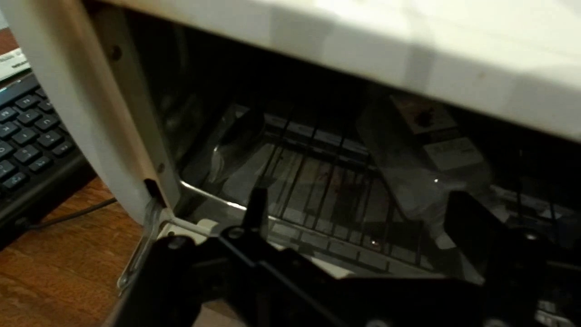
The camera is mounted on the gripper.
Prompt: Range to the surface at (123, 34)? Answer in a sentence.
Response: The distance from the camera to the surface at (123, 34) is 12.4 centimetres.

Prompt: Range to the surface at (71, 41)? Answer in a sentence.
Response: The distance from the camera to the surface at (71, 41) is 11.3 centimetres.

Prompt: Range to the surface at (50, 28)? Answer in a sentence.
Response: The distance from the camera to the surface at (50, 28) is 10.6 centimetres.

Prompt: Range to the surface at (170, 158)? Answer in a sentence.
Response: The distance from the camera to the surface at (170, 158) is 18.9 centimetres.

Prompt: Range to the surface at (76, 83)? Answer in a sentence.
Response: The distance from the camera to the surface at (76, 83) is 12.4 centimetres.

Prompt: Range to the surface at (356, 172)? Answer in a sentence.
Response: The distance from the camera to the surface at (356, 172) is 27.5 centimetres.

